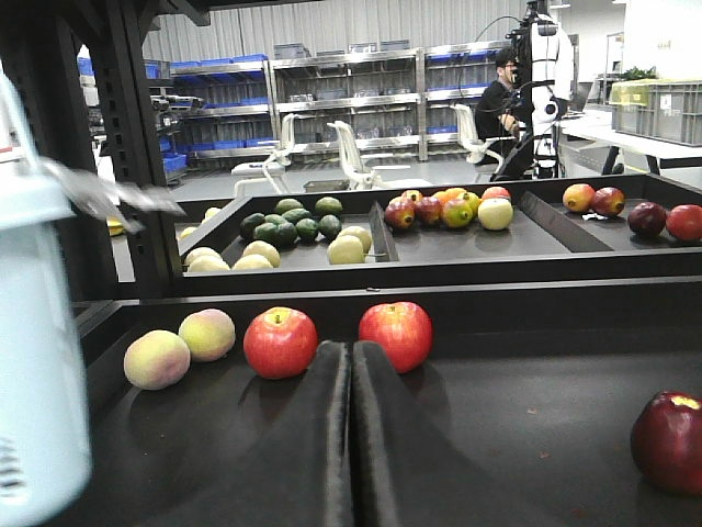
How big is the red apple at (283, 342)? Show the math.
True size: about 9.8 cm
Endpoints: (242, 342), (317, 342)
Size in pixels = 317 - 242 = 75 px
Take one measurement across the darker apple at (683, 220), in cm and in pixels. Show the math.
True size: about 7.4 cm
Endpoints: (683, 204), (683, 240)
Size in pixels = 240 - 204 = 36 px
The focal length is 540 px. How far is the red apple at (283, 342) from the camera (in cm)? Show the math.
Distance = focal length * true size / size in pixels = 540 * 9.8 / 75 = 70.6 cm
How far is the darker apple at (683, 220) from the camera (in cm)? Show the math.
Distance = focal length * true size / size in pixels = 540 * 7.4 / 36 = 111.0 cm
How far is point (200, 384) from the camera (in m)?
0.73
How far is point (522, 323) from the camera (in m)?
0.81
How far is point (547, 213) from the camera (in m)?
1.34
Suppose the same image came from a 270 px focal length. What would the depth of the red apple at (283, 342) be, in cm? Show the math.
Distance = focal length * true size / size in pixels = 270 * 9.8 / 75 = 35.3 cm
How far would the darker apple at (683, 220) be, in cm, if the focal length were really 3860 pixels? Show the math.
Distance = focal length * true size / size in pixels = 3860 * 7.4 / 36 = 793.4 cm
